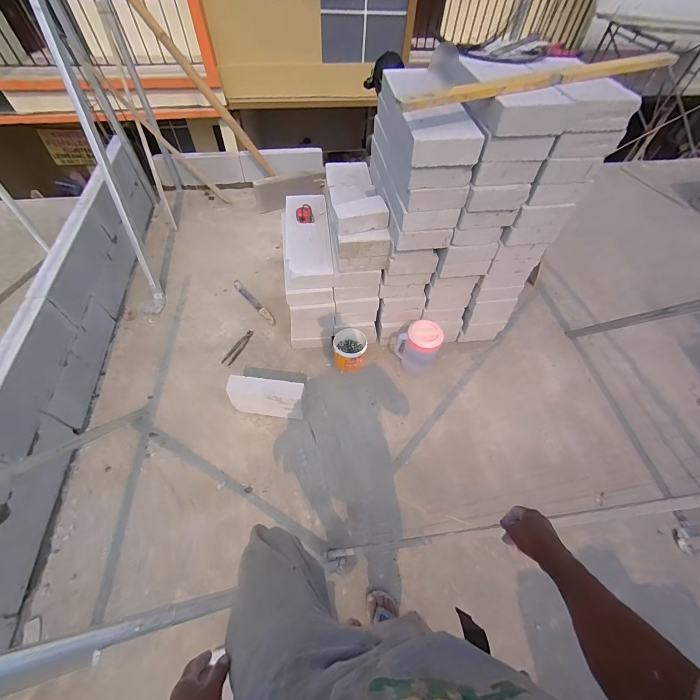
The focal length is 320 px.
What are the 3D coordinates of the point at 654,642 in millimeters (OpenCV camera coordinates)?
(322, 309, 344)

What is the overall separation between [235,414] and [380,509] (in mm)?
733

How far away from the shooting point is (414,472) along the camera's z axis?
134.3 centimetres

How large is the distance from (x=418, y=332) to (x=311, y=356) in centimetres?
55.6

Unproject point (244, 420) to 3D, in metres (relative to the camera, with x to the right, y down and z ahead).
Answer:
(-0.466, 0.310, 1.435)

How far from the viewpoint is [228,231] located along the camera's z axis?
222.7cm

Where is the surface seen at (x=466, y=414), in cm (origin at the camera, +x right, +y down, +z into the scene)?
(54.4, 30.2, 151.8)

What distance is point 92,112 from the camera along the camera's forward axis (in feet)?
6.60

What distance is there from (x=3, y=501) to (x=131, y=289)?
1.18 meters

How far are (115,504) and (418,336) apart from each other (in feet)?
4.52

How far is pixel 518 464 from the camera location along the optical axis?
1.38 metres

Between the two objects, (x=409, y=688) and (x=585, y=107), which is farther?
(x=585, y=107)

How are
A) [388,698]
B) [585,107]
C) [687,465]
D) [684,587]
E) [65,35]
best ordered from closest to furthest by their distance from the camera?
[388,698] → [585,107] → [684,587] → [687,465] → [65,35]

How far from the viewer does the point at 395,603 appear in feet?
3.58

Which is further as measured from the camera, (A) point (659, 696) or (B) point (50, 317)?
(B) point (50, 317)

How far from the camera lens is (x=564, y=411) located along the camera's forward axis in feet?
4.95

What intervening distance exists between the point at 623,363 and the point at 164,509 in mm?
2258

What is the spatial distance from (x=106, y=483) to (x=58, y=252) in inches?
39.91

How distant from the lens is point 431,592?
44.24 inches

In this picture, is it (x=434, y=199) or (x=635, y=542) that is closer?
(x=434, y=199)

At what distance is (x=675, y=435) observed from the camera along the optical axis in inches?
57.92

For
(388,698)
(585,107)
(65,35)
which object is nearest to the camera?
(388,698)

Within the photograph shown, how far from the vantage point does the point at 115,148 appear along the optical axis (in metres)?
2.05
